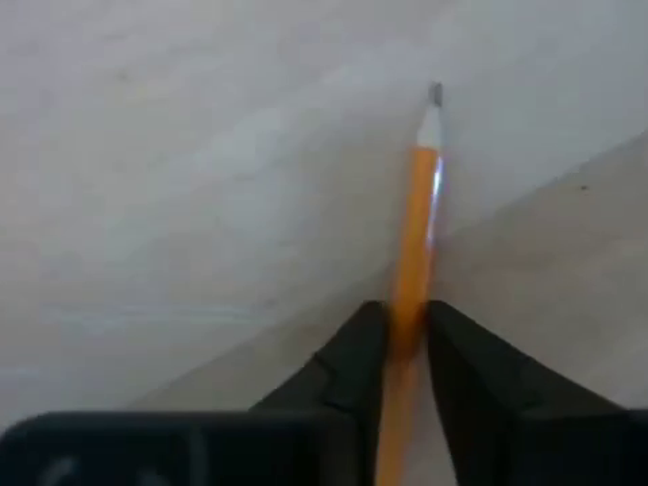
**Range to the orange pencil seen at (x=417, y=203)?**
3.9 inches

**For this image, determine the depth of the point at (x=552, y=316).**
4.1 inches

**What's the distance from my viewpoint to the point at (x=188, y=168)?**
4.0 inches

